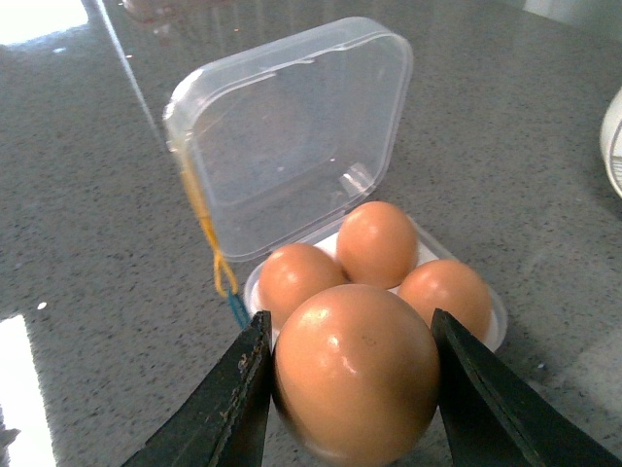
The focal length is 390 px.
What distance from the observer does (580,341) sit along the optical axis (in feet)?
0.655

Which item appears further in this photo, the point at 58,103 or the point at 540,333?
the point at 58,103

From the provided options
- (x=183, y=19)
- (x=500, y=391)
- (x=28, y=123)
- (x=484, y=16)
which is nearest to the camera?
(x=500, y=391)

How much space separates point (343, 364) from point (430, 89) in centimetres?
35.1

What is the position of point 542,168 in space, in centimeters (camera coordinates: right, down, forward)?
(17.2, -5.2, 28.5)

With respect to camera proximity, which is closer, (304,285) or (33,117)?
(304,285)

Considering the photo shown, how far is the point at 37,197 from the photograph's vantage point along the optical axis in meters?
0.310

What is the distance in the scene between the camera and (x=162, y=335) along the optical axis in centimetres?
22.1

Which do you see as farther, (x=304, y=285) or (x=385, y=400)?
(x=304, y=285)

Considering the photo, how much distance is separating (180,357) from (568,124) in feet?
1.126

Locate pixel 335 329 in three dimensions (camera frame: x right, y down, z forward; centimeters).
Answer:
(0.5, 2.0, 8.4)

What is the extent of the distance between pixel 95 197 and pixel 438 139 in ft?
0.919

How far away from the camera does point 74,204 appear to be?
301 millimetres

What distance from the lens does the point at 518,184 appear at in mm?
277

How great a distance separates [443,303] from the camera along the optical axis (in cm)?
16.1

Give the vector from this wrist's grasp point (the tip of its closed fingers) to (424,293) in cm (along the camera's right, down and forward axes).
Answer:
(4.0, 0.1, 6.4)

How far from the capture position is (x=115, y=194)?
0.998ft

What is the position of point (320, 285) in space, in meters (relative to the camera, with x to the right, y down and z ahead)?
(0.004, 0.021, 0.173)

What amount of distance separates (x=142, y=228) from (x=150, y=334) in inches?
3.48

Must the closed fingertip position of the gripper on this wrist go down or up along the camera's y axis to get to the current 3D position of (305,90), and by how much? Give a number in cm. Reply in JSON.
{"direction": "up", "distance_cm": 8.3}

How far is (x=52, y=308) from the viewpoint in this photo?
0.782 feet

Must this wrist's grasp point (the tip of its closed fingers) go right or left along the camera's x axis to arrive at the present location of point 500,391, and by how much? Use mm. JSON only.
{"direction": "right", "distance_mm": 27}

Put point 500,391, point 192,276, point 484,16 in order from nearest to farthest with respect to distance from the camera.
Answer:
1. point 500,391
2. point 192,276
3. point 484,16

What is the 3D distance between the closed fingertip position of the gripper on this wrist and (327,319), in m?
0.016

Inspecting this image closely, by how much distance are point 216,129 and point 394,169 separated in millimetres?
170

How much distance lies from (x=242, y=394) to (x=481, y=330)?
0.128 metres

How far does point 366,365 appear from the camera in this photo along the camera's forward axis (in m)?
0.079
